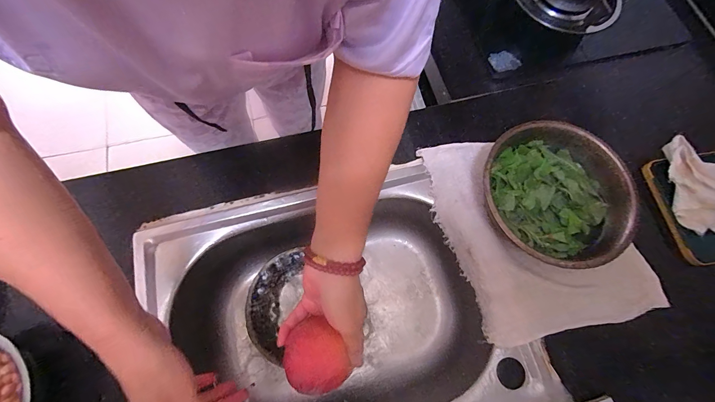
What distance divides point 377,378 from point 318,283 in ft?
1.090

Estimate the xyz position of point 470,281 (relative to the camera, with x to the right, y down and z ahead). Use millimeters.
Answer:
(180, 128, 500)

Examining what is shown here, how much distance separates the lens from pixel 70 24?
18.9cm

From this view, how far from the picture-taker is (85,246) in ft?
0.921

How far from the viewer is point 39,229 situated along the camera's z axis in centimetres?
26.0

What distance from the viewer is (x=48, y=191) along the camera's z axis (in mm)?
274

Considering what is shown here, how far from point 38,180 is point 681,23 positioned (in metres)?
1.105

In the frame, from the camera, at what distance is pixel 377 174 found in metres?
0.310

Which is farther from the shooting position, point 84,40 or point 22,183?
point 22,183

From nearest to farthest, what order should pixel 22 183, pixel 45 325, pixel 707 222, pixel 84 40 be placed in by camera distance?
pixel 84 40 → pixel 22 183 → pixel 45 325 → pixel 707 222

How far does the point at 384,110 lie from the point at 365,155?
4.4cm

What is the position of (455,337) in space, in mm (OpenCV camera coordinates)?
(174, 242, 556)

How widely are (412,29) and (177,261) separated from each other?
0.439m

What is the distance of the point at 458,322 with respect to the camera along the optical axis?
22.18 inches

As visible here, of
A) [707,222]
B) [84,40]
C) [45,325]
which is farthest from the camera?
[707,222]

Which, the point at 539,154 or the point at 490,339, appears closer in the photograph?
the point at 490,339

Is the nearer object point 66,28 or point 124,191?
point 66,28

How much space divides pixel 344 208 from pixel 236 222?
24.3 centimetres

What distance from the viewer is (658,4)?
0.667 meters

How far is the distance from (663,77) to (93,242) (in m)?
1.074

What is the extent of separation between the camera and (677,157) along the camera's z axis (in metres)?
0.512

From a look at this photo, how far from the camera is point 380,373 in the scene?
0.561 meters

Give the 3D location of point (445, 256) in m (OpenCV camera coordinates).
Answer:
(0.170, 0.107, 0.603)
